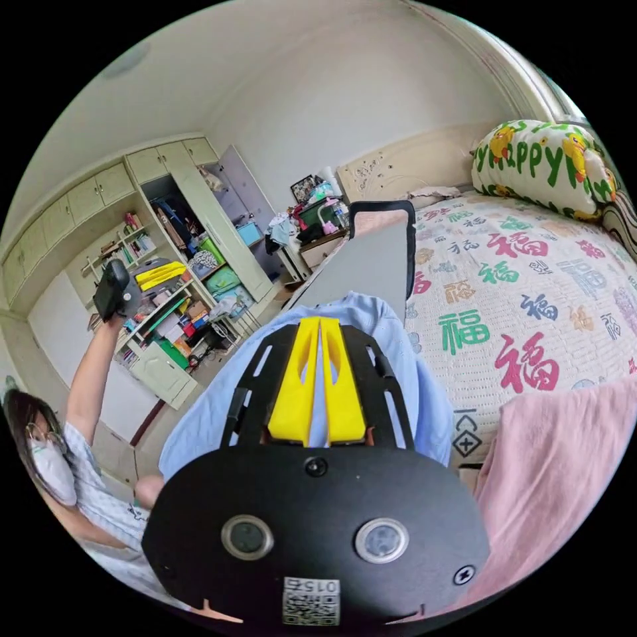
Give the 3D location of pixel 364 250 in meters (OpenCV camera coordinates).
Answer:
(0.262, -0.412, 1.004)

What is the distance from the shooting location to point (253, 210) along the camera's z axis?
2.59m

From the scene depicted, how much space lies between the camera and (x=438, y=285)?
1.521 ft

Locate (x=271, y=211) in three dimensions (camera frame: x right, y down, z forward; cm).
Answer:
(-73.7, -170.7, 252.4)

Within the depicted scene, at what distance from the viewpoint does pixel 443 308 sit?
0.39 meters

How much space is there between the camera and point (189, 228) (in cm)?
206.1

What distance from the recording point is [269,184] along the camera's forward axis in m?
2.24

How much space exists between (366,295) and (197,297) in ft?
7.74

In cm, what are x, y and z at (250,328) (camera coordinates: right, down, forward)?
(-95.4, 8.7, 249.5)

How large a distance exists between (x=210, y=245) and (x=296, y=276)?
128.3cm

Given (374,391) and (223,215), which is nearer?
(374,391)

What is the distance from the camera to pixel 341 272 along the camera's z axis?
0.90 m

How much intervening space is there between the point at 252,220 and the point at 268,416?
3.32 metres

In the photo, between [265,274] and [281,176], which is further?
[265,274]

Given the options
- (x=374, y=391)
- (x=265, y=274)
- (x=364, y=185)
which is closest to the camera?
(x=374, y=391)

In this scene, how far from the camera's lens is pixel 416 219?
1.10 m

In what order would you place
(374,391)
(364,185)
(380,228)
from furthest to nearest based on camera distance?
1. (364,185)
2. (380,228)
3. (374,391)

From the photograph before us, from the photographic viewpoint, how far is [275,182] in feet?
7.19

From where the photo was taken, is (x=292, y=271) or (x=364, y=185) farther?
(x=292, y=271)

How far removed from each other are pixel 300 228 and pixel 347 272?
62.79 inches

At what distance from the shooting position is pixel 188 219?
6.691ft

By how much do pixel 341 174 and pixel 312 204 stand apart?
54.7 cm

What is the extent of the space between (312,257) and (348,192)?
35.14 inches
